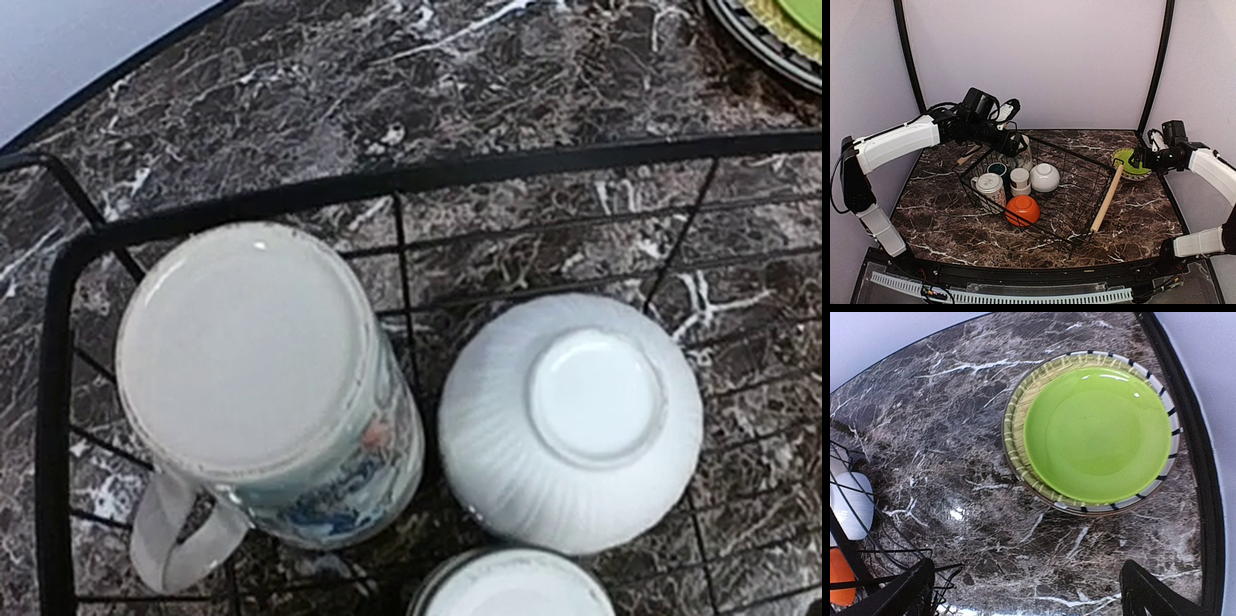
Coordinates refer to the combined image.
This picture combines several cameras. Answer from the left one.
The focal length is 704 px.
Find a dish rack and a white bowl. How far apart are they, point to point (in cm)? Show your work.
Dish rack: pixel (526, 168), depth ≈ 22.8 cm
White bowl: pixel (573, 422), depth ≈ 25.3 cm
Offset across the image ≈ 9.0 cm
Depth offset = 25.3 − 22.8 = 2.5 cm
Distance = √(offset across the image² + depth offset²) = √(9.0² + 2.5²) = 9.3 cm
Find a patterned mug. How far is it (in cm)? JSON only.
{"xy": [258, 385], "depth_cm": 17.5}
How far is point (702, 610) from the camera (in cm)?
30.6
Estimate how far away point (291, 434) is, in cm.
17.0
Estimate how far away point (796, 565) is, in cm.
31.7
